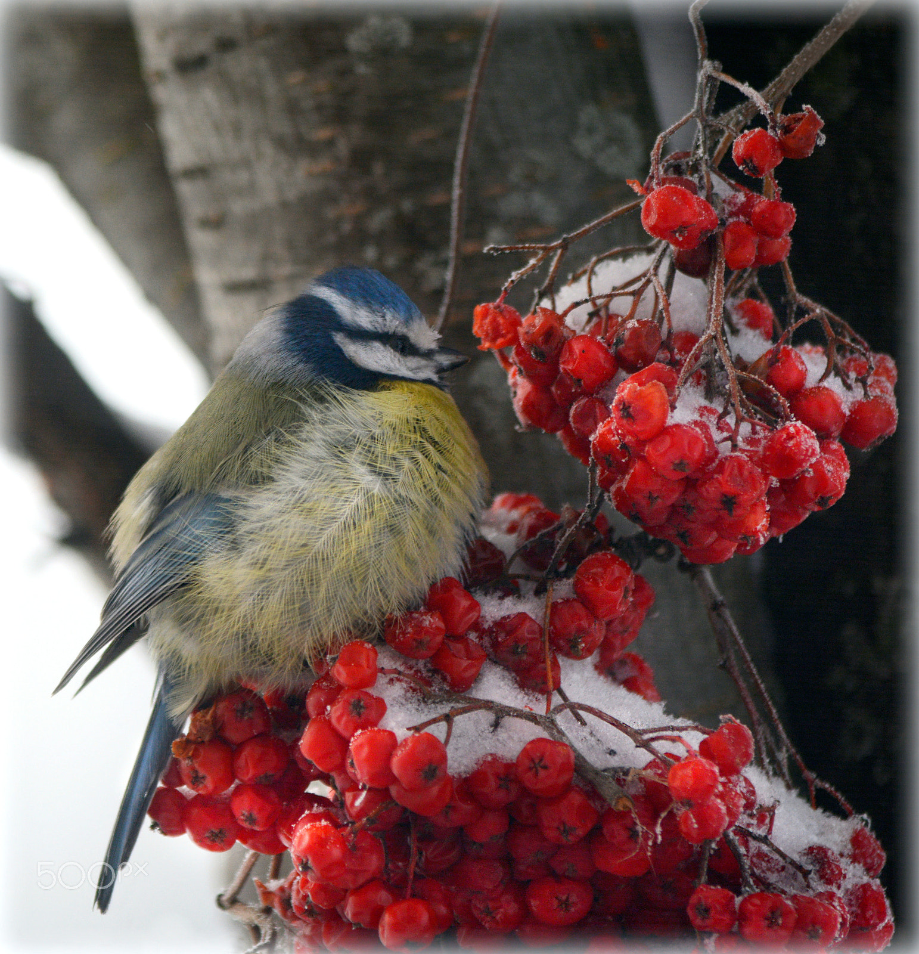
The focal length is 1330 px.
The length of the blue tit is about 11.0 cm.
